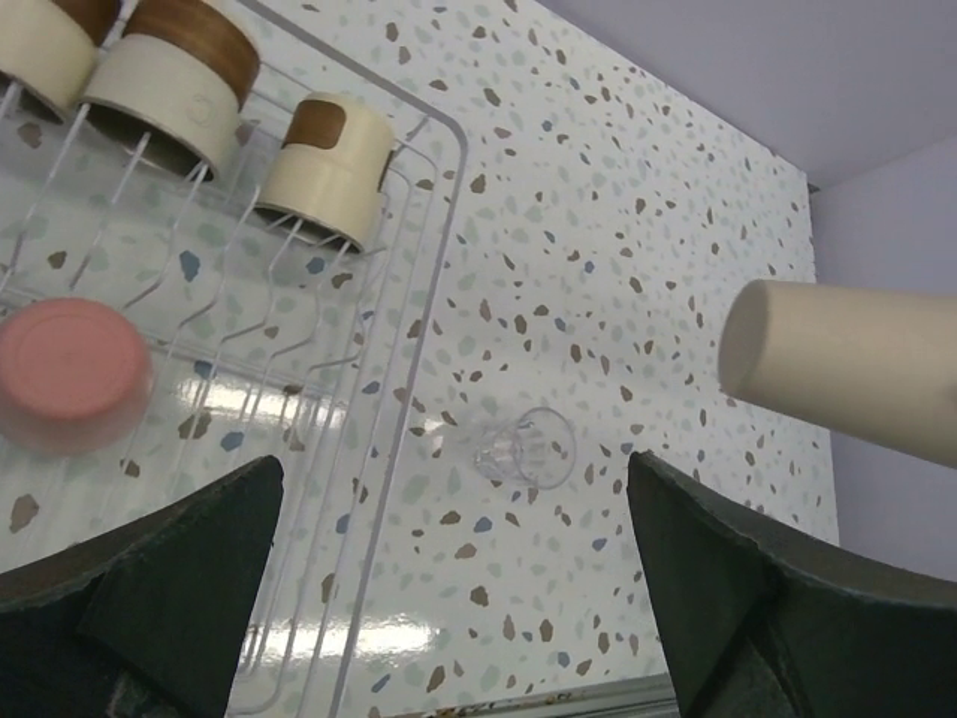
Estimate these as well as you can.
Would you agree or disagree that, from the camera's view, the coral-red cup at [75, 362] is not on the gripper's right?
Agree
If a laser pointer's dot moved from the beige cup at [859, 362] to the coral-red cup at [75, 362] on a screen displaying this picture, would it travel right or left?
Left
